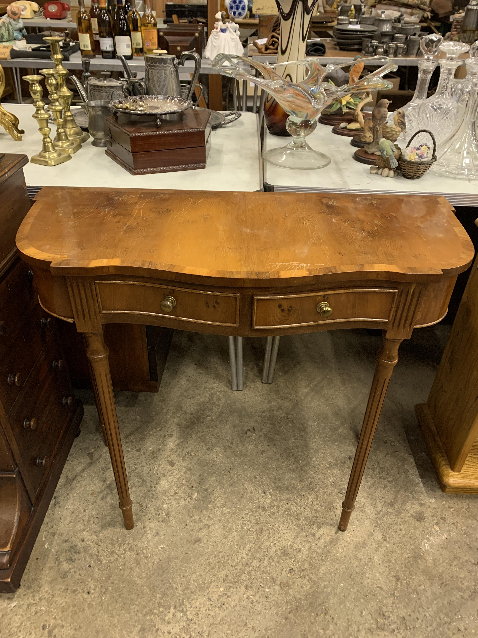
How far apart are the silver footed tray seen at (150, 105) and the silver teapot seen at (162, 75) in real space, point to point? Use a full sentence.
The silver footed tray seen at (150, 105) and the silver teapot seen at (162, 75) are 0.4 feet apart.

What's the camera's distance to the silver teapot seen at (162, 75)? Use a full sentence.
The distance from the camera to the silver teapot seen at (162, 75) comes out to 5.6 feet.

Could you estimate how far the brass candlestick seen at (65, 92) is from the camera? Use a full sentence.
The z-distance from the camera to the brass candlestick seen at (65, 92) is 5.4 feet.

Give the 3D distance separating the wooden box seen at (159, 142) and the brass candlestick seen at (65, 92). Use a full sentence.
The vector from the wooden box seen at (159, 142) to the brass candlestick seen at (65, 92) has a length of 1.0 feet.

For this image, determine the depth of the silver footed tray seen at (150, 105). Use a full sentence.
Measured from the camera, the silver footed tray seen at (150, 105) is 5.3 feet away.

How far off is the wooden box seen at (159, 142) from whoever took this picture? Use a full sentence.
From the viewpoint of this photo, the wooden box seen at (159, 142) is 5.1 feet away.

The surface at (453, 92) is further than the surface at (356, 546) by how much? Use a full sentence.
The camera's distance to the surface at (453, 92) is greater than its distance to the surface at (356, 546) by 0.8 feet.

